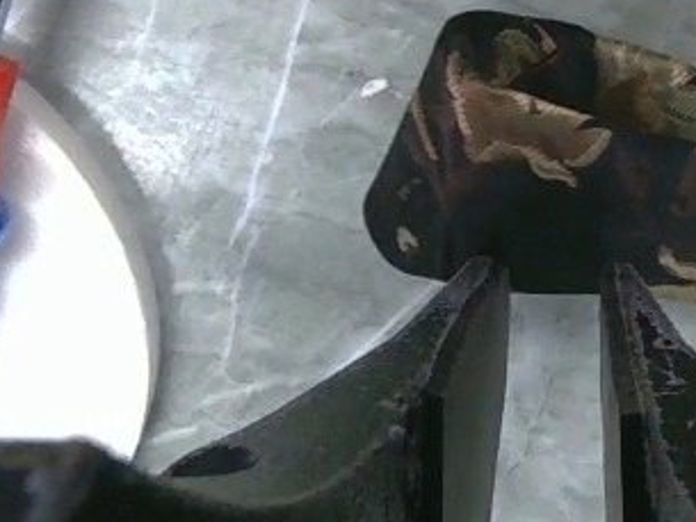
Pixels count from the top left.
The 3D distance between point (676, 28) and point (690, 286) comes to 0.05 m.
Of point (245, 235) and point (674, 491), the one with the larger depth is point (245, 235).
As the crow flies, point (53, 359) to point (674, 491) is 0.13 m.
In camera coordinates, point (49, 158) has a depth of 0.17 m.
